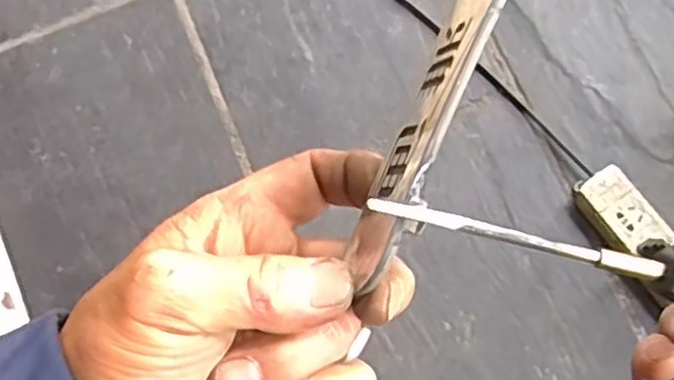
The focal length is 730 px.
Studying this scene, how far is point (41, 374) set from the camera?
0.745 ft

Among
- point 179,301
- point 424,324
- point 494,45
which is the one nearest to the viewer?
point 179,301

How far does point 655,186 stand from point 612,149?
0.063 m

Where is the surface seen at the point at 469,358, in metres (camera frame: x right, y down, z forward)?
(0.139, 0.175, 0.728)

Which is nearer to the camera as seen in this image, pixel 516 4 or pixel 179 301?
pixel 179 301

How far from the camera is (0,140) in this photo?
0.895 m

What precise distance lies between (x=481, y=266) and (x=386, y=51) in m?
0.272

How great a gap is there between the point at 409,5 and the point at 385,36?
52 millimetres

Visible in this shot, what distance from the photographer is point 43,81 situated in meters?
0.904

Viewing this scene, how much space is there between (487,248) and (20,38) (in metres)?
0.602

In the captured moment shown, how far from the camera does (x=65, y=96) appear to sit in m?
0.885

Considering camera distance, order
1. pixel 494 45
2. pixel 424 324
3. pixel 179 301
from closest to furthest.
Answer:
pixel 179 301 → pixel 424 324 → pixel 494 45

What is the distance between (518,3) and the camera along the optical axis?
86.1 centimetres

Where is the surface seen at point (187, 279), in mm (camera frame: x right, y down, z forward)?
(-42, 27, 215)

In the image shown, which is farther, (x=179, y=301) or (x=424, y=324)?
(x=424, y=324)

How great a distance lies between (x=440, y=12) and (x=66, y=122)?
1.461 ft

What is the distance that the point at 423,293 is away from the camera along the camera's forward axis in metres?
0.784

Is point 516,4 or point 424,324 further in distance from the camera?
point 516,4

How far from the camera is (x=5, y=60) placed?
3.045 ft

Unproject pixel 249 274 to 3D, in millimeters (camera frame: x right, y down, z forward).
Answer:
(-25, 26, 218)

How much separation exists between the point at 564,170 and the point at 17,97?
2.081 feet

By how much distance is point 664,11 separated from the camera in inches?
32.53

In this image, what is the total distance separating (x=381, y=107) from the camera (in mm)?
838
